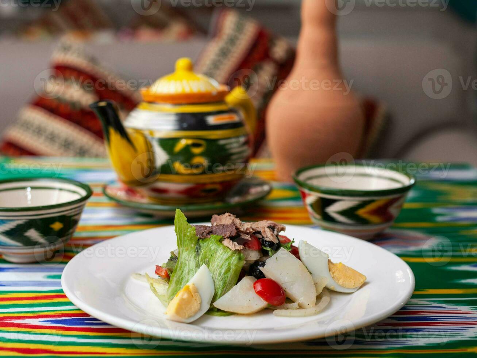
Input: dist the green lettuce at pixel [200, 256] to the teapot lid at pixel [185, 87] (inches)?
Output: Best guess: 9.8 inches.
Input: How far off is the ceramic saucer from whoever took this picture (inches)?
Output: Maybe 28.4 inches.
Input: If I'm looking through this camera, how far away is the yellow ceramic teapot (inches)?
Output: Depth: 29.5 inches.
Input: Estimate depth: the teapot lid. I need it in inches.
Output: The depth is 30.5 inches.
